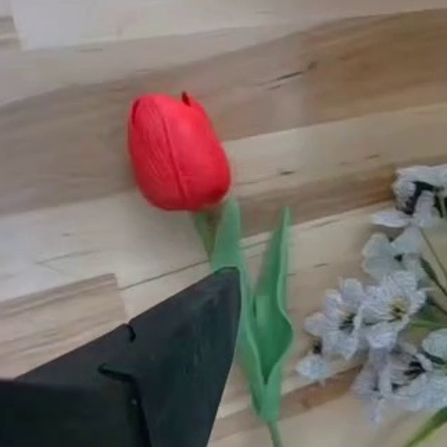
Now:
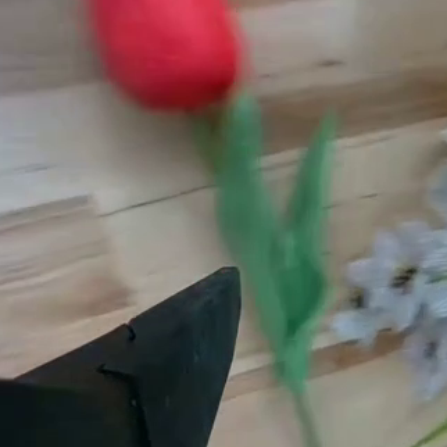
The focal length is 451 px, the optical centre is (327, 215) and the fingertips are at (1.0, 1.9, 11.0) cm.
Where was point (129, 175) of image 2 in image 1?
[145, 256]
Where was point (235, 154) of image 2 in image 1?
[224, 238]
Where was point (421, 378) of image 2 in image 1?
[370, 411]
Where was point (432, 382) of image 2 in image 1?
[379, 414]
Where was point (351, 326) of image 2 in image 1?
[312, 369]
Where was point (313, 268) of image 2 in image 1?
[281, 321]
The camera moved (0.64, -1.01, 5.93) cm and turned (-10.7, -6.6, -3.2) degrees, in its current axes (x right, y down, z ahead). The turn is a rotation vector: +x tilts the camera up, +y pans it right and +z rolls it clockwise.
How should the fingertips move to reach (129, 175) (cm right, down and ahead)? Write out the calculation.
Same point in image 1: (145, 256)
Lens distortion: small
Corrected for the turn = (145, 256) rotated by (10.7, 6.6, 3.2) degrees = (203, 163)
Disparity in x = 203 - 129 = 74 px
Pixels from centre = 203 - 327 = -124 px
Depth = (focal length · move right - pixels from centre · move ahead) / disparity = (451 · 0.64 - (-124) · 5.93) / 74 = (288.64 - (-735.32)) / 74 = 1023.96 / 74 = 13.8 cm
Right of the camera = (x - centre x) · depth / focal length = (129 - 327) · 13.8 / 451 = -6.1 cm
Down from the camera = (y - centre y) · depth / focal length = (175 - 215) · 13.8 / 451 = -1.2 cm
Offset = (right, down, depth) - fingertips = (-6.1, -1.2, 13.8) - (1.0, 1.9, 11.0) = (-7.1, -3.1, 2.8) cm
Would closing now pinch that exact spot? no
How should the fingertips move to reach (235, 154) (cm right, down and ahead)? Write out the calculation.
Same point in image 1: (224, 238)
Lens distortion: small
Corrected for the turn = (224, 238) rotated by (10.7, 6.6, 3.2) degrees = (278, 149)
Disparity in x = 278 - 235 = 43 px
Pixels from centre = 278 - 327 = -49 px
Depth = (focal length · move right - pixels from centre · move ahead) / disparity = (451 · 0.64 - (-49) · 5.93) / 43 = (288.64 - (-290.57)) / 43 = 579.21 / 43 = 13.5 cm
Right of the camera = (x - centre x) · depth / focal length = (235 - 327) · 13.5 / 451 = -2.8 cm
Down from the camera = (y - centre y) · depth / focal length = (154 - 215) · 13.5 / 451 = -1.8 cm
Offset = (right, down, depth) - fingertips = (-2.8, -1.8, 13.5) - (1.0, 1.9, 11.0) = (-3.8, -3.7, 2.5) cm
Would closing now pinch that exact spot? no
